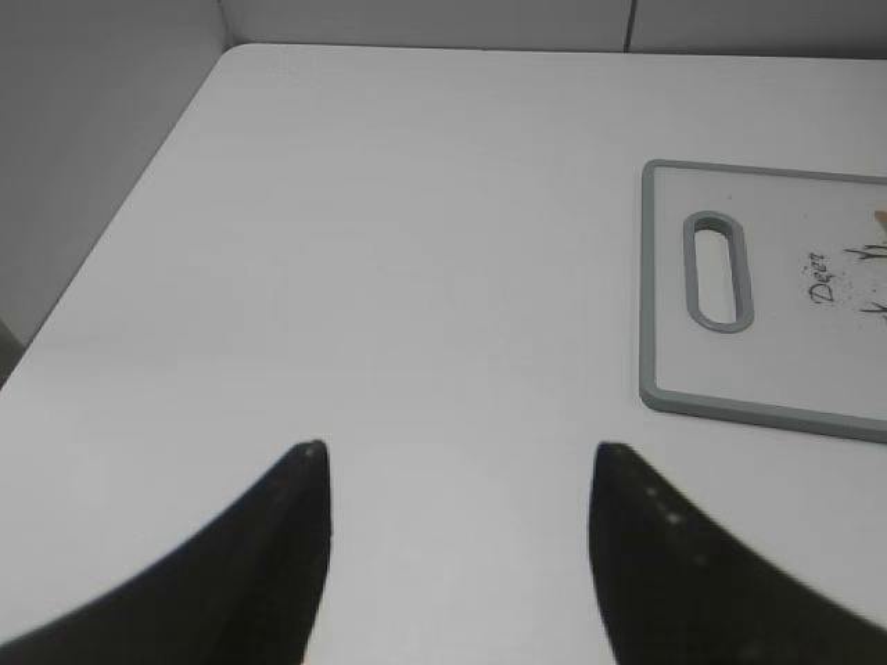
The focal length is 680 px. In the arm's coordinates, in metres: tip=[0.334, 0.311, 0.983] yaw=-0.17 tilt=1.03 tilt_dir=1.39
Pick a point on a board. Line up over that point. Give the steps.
Board: at (776, 402)
Spot straight below the gripper: below the picture
Error right in the picture ≈ 0.183 m
Error up in the picture ≈ 0.151 m
Picture right, in the arm's axes = (cos(yaw), sin(yaw)) = (cos(-0.17), sin(-0.17)) = (0.986, -0.169)
Picture up, in the arm's axes = (-sin(yaw), cos(yaw)) = (0.169, 0.986)
Move = error right × picture right + error up × picture up = 0.183 × (0.986, -0.169) + 0.151 × (0.169, 0.986) = (0.206, 0.118) m
Target = tip + move = (0.334, 0.311) + (0.206, 0.118) = (0.540, 0.429) m
Length of the move = √(0.206² + 0.118²) = 0.237 m
Lined up to begin with (within 0.02 m)? 0.237 ≥ 0.02, so no
